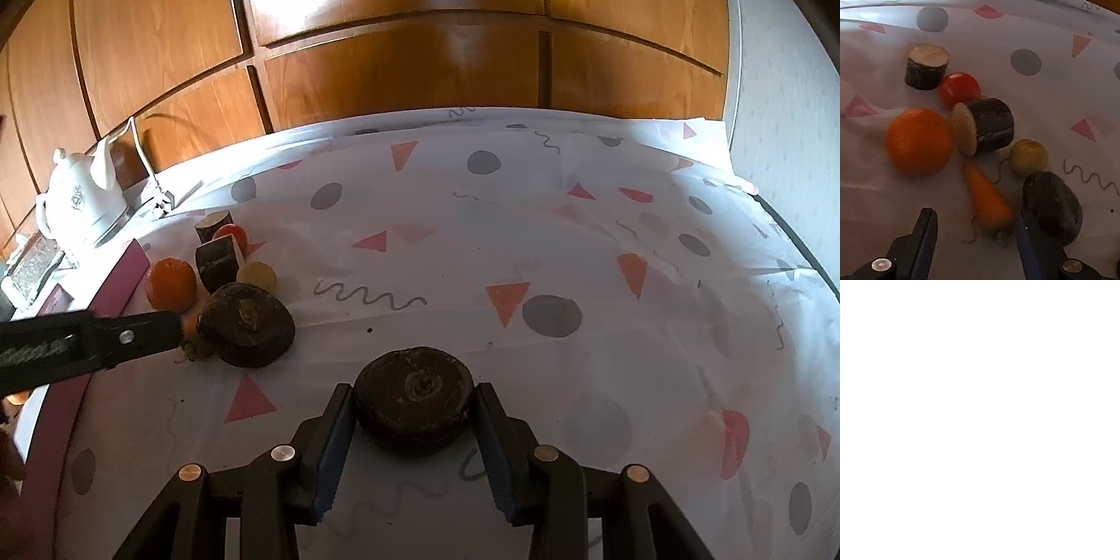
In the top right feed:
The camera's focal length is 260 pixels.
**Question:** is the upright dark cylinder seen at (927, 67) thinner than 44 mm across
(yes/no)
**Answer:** Yes.

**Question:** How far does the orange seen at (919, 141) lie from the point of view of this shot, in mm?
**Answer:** 135 mm.

